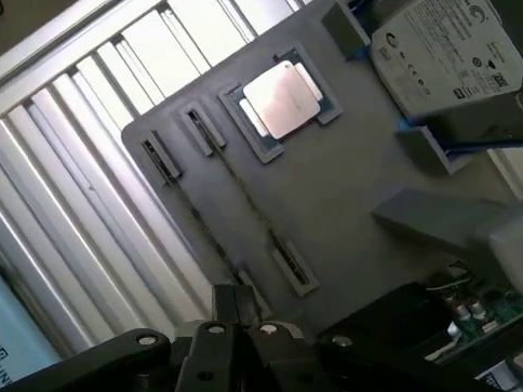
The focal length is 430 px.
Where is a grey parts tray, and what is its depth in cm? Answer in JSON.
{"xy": [342, 198], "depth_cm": 29.4}
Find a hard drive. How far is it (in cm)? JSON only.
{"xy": [444, 25], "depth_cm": 20.0}
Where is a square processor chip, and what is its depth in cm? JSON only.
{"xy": [282, 99], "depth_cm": 28.1}
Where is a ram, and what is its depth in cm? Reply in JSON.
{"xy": [253, 204], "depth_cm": 29.6}
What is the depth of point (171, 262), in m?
0.310
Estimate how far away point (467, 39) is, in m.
0.193
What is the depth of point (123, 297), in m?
0.310
